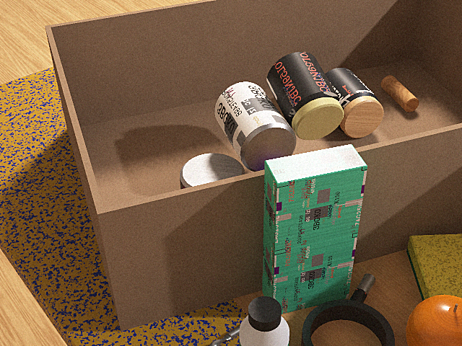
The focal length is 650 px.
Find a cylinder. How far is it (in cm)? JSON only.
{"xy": [400, 94], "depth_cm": 99.8}
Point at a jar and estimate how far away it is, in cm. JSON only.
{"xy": [304, 96], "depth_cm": 78.4}
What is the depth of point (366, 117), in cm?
92.1
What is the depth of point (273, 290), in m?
0.675
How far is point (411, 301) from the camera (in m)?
0.714
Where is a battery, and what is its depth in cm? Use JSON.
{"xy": [363, 288], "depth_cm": 71.1}
